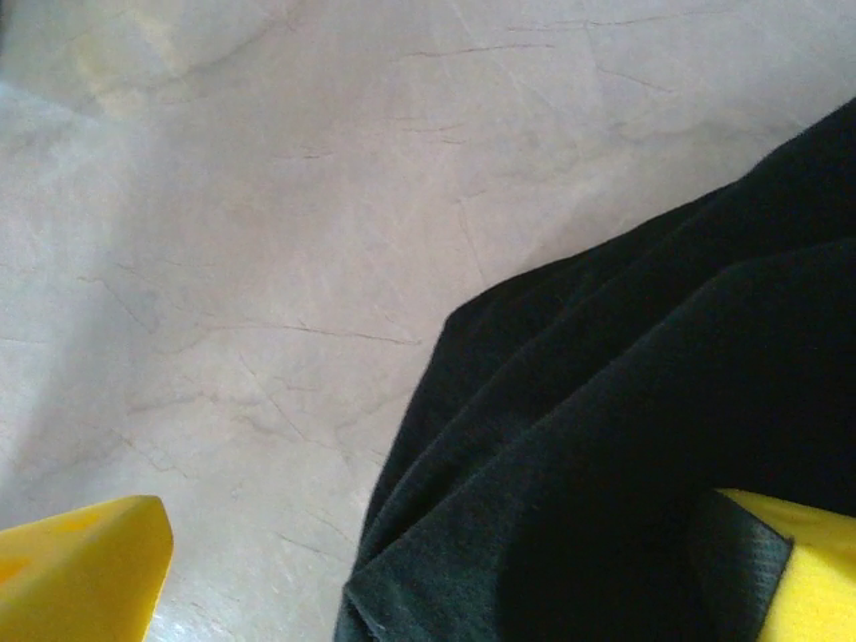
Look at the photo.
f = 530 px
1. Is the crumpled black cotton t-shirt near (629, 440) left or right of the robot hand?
right
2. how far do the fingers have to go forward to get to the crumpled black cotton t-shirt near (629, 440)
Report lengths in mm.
about 24 mm
